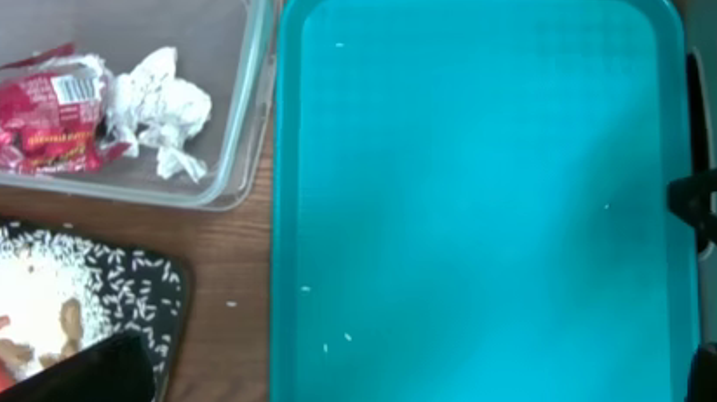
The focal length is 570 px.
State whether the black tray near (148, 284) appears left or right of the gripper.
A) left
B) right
A

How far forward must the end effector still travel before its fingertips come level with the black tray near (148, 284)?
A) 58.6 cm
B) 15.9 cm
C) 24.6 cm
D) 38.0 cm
C

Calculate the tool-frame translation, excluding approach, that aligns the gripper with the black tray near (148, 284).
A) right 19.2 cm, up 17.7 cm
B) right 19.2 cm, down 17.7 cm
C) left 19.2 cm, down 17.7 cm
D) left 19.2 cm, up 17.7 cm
C

